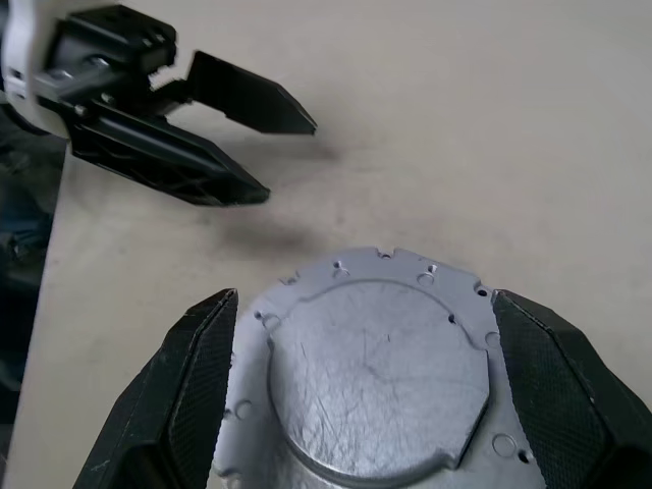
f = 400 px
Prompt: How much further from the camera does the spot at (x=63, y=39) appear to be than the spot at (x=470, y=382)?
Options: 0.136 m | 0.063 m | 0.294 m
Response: 0.063 m

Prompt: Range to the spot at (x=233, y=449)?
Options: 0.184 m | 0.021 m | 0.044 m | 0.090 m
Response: 0.090 m

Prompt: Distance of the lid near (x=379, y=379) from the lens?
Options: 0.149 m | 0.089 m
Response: 0.089 m

